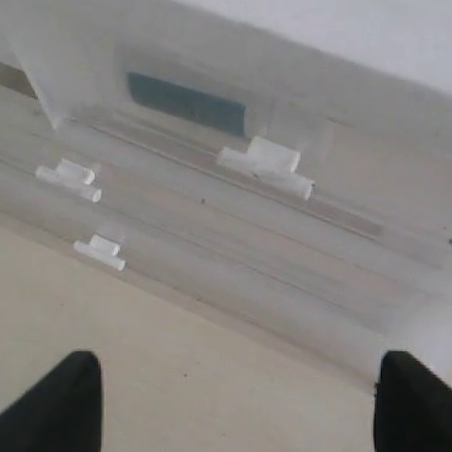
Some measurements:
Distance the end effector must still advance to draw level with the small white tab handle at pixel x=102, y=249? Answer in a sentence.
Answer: Along where the gripper points, the separation between its tips and the small white tab handle at pixel x=102, y=249 is 20.0 centimetres.
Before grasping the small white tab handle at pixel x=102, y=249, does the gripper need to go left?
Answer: yes
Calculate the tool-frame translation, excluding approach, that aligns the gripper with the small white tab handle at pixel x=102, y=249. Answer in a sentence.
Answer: To center the small white tab handle at pixel x=102, y=249 on the tool axis, the gripper moves 7.3 centimetres to the left and 5.1 centimetres down.
